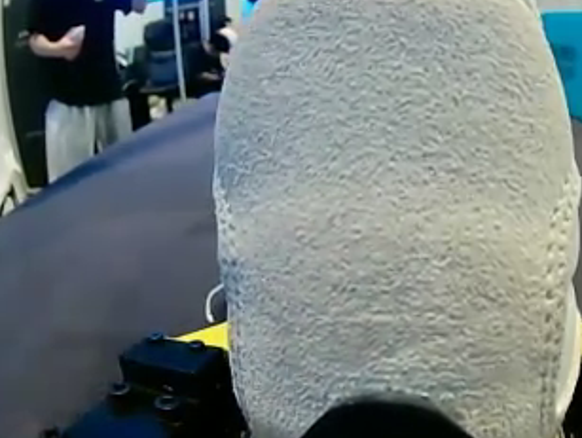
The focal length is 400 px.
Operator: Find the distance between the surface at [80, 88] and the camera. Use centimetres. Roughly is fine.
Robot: 137 centimetres
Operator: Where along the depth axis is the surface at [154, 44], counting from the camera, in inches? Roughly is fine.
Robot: 135 inches
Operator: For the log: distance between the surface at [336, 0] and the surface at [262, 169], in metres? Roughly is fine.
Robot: 0.03 metres
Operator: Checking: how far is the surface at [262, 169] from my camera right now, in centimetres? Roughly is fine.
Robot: 7 centimetres
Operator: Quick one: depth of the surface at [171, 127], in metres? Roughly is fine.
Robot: 0.60 metres
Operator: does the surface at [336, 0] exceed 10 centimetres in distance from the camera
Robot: No
